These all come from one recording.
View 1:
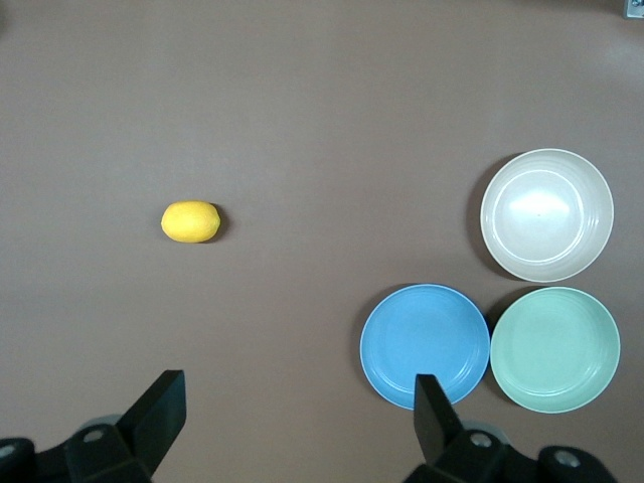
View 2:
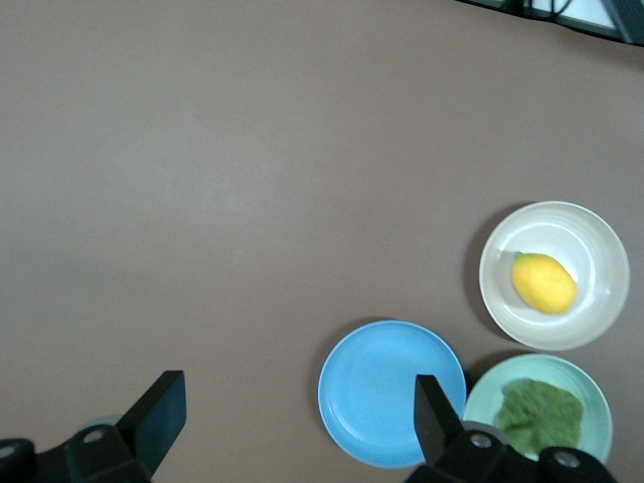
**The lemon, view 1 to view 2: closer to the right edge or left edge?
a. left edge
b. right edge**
b

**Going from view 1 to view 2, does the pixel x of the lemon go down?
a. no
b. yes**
a

